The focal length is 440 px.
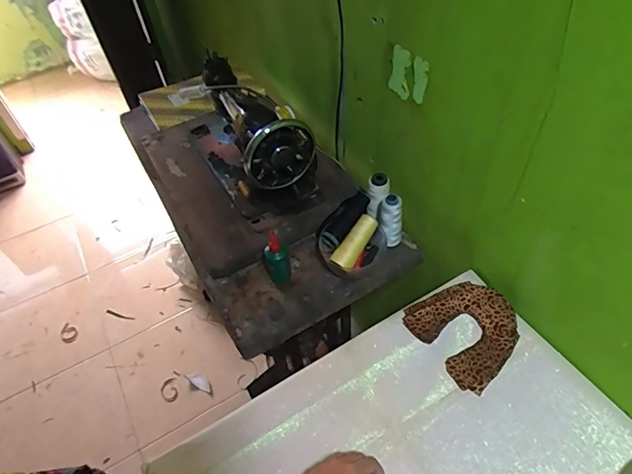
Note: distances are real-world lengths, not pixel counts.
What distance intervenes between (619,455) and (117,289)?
5.403 feet

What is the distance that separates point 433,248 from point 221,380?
90.4 cm

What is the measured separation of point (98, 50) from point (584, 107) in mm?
2669

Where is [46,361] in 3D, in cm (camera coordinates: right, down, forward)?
(-93.1, 42.9, 152.9)

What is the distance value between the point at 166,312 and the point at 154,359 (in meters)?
0.195

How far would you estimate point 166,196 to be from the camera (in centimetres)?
95.9

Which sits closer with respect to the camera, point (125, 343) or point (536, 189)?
point (536, 189)

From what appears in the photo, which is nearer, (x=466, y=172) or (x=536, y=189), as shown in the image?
(x=536, y=189)

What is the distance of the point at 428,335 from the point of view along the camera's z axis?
703mm

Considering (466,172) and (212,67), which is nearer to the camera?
(466,172)

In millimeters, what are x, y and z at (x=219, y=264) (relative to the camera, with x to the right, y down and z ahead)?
(-184, 53, 839)

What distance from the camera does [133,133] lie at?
3.635 feet

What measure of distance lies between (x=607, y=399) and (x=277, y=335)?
51.2 centimetres

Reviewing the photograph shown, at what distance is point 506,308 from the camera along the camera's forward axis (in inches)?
28.00

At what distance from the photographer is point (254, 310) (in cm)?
78.2

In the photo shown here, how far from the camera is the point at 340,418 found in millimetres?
648

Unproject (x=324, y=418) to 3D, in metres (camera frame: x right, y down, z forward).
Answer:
(0.013, 0.267, 0.648)

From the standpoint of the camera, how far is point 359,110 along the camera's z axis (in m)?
0.912

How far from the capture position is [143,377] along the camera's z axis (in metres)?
1.488

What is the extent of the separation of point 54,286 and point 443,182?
1.590 meters

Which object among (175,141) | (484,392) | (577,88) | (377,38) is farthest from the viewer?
(175,141)

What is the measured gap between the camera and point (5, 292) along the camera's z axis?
5.674 feet

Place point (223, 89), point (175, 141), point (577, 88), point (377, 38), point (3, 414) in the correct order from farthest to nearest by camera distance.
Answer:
point (3, 414)
point (175, 141)
point (223, 89)
point (377, 38)
point (577, 88)
